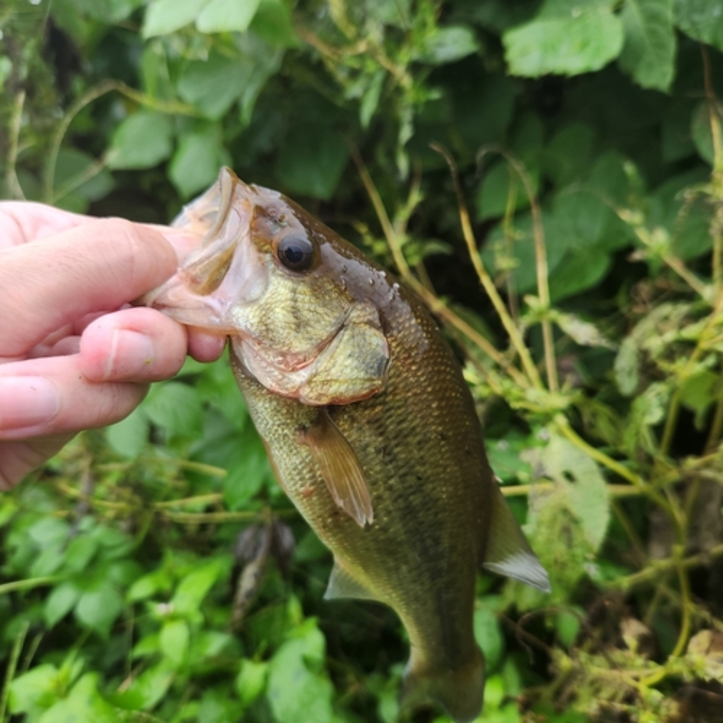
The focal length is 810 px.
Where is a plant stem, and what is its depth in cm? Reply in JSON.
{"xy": [486, 276], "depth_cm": 38.8}
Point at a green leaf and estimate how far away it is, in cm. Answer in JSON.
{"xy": [229, 78], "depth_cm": 41.3}
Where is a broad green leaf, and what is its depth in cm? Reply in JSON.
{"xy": [582, 486], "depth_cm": 32.9}
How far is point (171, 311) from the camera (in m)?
0.271
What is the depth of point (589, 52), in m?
0.359
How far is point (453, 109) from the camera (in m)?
0.444
